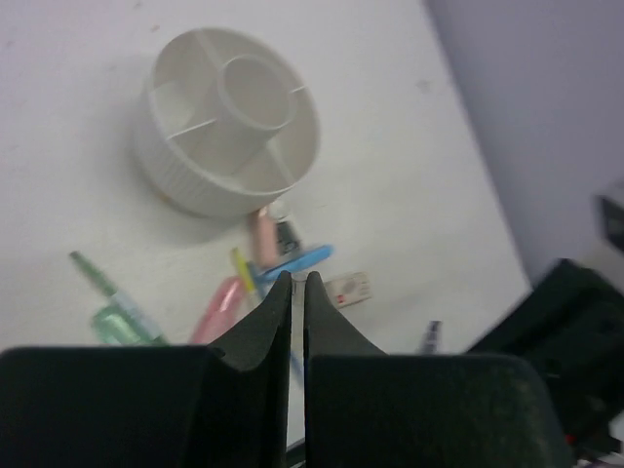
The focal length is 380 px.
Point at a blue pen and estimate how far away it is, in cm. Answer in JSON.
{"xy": [308, 258], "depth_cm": 39.4}
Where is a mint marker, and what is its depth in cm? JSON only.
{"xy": [135, 329], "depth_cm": 30.0}
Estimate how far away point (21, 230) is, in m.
0.282
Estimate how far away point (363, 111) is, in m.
0.539
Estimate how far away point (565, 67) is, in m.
0.605
